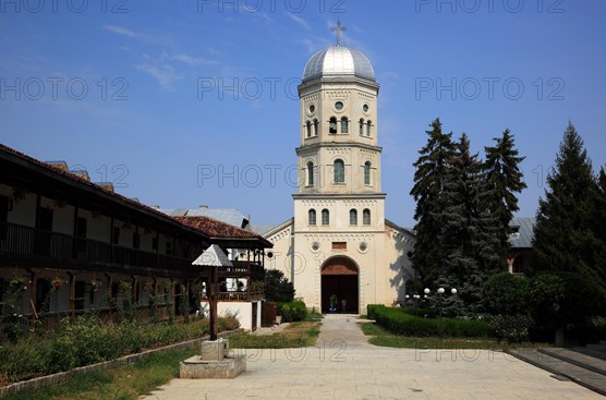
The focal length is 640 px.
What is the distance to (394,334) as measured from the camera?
3025 centimetres

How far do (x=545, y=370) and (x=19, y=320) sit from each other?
13520 mm

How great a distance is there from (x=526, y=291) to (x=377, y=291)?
25183mm

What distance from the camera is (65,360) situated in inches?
515

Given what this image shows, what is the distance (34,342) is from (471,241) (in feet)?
82.4

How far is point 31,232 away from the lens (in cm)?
1776

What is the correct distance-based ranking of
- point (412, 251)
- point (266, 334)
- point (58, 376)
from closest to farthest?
point (58, 376)
point (266, 334)
point (412, 251)

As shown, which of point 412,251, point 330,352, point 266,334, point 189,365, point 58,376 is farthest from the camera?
point 412,251

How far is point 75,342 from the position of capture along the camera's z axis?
46.3ft

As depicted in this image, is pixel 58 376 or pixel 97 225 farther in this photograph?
pixel 97 225

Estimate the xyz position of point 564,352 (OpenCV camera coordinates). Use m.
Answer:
(8.33, 4.87, 20.22)

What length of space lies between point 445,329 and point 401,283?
844 inches

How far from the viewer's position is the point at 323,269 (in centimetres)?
4918

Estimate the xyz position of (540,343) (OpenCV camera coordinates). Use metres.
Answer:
(8.98, 5.45, 24.00)

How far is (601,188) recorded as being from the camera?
30.2 meters

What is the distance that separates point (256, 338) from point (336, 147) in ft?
79.9

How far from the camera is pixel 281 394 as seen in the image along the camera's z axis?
42.8 feet

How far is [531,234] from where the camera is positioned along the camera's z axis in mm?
54792

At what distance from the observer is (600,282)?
2682 cm

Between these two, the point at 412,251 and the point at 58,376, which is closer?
the point at 58,376

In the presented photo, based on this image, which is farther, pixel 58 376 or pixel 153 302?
pixel 153 302

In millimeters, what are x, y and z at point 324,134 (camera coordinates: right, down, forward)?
(1640, -5038, 48966)

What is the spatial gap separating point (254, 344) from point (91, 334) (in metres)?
9.96
